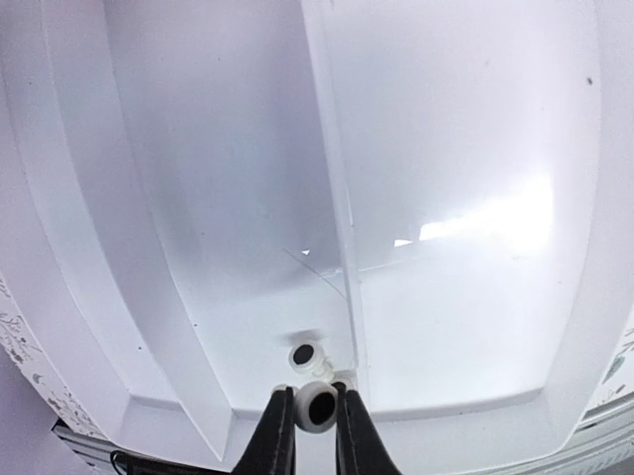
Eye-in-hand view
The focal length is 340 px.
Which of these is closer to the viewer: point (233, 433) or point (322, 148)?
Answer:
point (322, 148)
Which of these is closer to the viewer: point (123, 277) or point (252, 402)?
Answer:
point (123, 277)
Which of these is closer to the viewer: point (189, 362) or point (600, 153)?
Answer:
point (600, 153)
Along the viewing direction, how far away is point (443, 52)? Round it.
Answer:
9 centimetres
